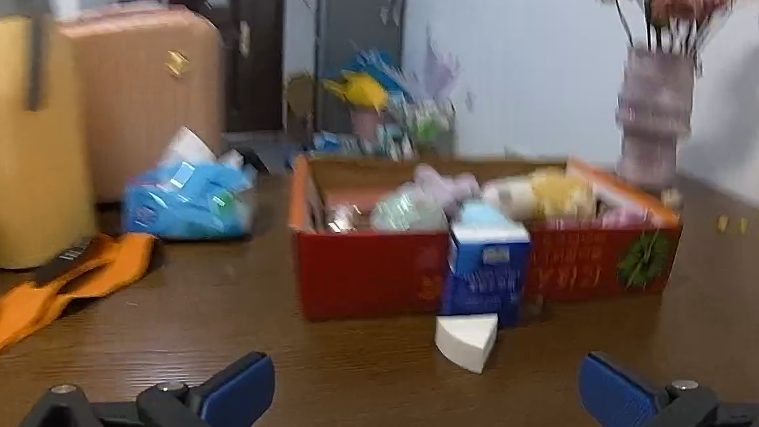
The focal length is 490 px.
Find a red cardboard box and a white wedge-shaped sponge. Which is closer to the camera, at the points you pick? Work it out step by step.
Red cardboard box: at (365, 271), depth: about 34.3 cm
White wedge-shaped sponge: at (467, 340), depth: about 31.0 cm
Depths: 31.0 < 34.3
Answer: white wedge-shaped sponge
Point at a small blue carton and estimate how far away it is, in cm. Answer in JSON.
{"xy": [487, 274], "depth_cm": 33.1}
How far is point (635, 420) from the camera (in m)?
0.105
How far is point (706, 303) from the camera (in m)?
0.407
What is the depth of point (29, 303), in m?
0.313
